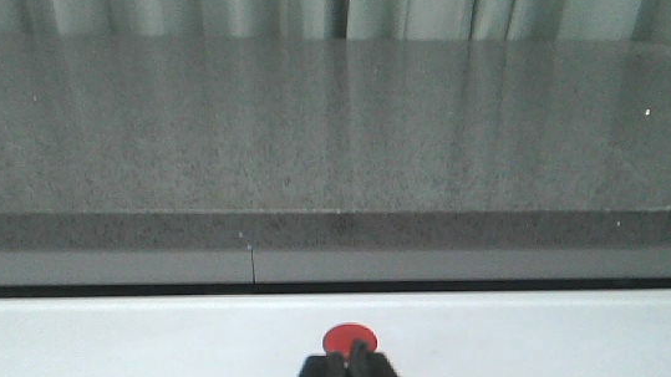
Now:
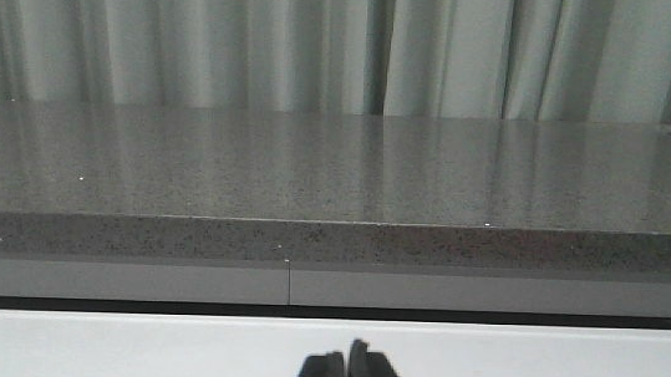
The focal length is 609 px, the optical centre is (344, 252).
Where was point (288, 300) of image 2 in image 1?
[250, 278]
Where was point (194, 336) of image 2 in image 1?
[163, 326]
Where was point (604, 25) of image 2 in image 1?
out of view
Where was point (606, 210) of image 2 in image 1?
[563, 179]
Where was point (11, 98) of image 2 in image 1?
out of view
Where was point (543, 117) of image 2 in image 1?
[513, 35]
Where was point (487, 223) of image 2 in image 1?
[446, 204]
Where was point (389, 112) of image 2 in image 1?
[352, 34]
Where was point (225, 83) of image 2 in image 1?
[177, 9]
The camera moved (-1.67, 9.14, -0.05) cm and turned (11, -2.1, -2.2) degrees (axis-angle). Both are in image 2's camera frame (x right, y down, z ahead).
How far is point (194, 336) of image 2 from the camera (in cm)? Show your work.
Match in image 1: (163, 326)
Lens distortion: small
Without the rotation = (163, 326) rotated by (-11, 2.1, 2.2) degrees = (175, 441)
Disparity in y = 441 - 336 = 105 px
Pixels from centre = 441 - 252 = 189 px
Depth = (focal length × move down - pixels from centre × move ahead) / disparity = (609 × 9.14 - 189 × (-0.05)) / 105 = (5566.26 - (-9.45)) / 105 = 5575.71 / 105 = 53.1 cm
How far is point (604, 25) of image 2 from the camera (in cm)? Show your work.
Match in image 1: out of view, so can't triangulate
Estimated depth ≈ 109.8 cm
